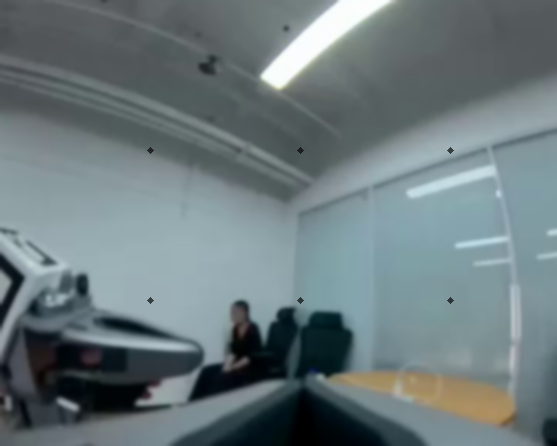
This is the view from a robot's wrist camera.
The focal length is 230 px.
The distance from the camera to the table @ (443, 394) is 2.6 ft.
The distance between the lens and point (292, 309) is 7.7 ft.
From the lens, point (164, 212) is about 7.4 ft away.
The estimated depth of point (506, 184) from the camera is 3.7 ft.
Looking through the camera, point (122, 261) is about 6.2 ft away.
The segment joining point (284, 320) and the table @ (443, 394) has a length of 5.8 ft.
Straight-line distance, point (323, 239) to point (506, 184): 5.6 ft.
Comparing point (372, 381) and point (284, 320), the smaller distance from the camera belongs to point (372, 381).
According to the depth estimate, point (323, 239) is 8.0 ft from the camera.
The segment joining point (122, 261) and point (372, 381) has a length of 7.2 ft.
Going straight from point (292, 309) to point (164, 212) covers 5.4 ft.
